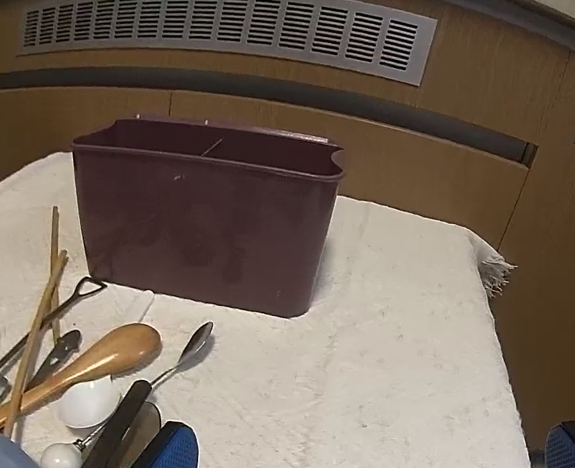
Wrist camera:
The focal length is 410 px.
In this image, is the white spoon at column 90, row 400 over 8 centimetres away from the camera?
1) Yes
2) No
1
How far are the cloth at column 374, row 451 and the bin at column 205, row 212 from each other?
1) 10.0 centimetres
2) 5.8 centimetres
3) 3.4 centimetres
4) 17.0 centimetres
4
Which is further off, the cloth at column 374, row 451 or the bin at column 205, row 212?
1) the bin
2) the cloth
1
